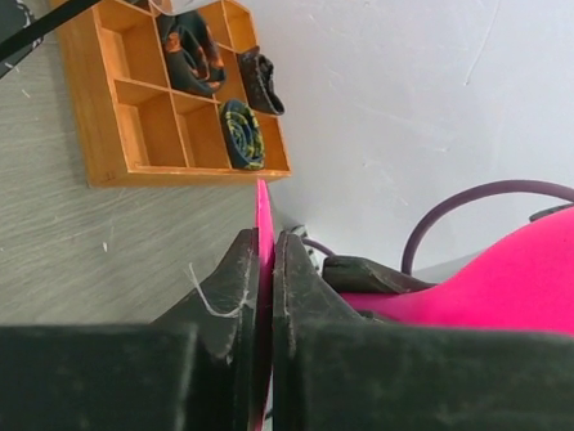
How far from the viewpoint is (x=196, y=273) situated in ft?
1.806

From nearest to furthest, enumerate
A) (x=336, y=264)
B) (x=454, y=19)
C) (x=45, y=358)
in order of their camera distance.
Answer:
1. (x=45, y=358)
2. (x=336, y=264)
3. (x=454, y=19)

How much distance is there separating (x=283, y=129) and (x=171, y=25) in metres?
0.306

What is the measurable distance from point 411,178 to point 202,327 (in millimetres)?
695

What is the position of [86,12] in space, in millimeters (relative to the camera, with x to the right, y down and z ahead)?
(-177, -180, 428)

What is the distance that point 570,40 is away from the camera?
0.631 meters

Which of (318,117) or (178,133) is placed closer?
(178,133)

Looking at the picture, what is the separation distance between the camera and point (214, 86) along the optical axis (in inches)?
21.62

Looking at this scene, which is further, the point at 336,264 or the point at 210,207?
the point at 210,207

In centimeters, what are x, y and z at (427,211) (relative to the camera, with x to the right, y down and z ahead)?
(20.6, -0.7, 74.8)

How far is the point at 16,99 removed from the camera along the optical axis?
0.391m

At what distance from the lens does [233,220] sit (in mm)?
648

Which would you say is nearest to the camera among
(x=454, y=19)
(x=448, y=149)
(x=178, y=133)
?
(x=178, y=133)

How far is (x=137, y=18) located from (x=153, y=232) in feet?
0.722

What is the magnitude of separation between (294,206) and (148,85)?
38.9cm

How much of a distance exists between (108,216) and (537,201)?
0.559 m

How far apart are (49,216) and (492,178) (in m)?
0.570

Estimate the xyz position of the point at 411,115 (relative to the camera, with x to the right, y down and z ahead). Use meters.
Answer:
(0.177, -0.144, 0.719)

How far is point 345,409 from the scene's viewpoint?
0.033 metres

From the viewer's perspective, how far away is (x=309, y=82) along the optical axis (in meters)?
0.756

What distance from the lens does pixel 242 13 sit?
0.732 m

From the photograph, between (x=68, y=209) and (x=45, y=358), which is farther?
(x=68, y=209)

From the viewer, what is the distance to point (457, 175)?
72.1 centimetres
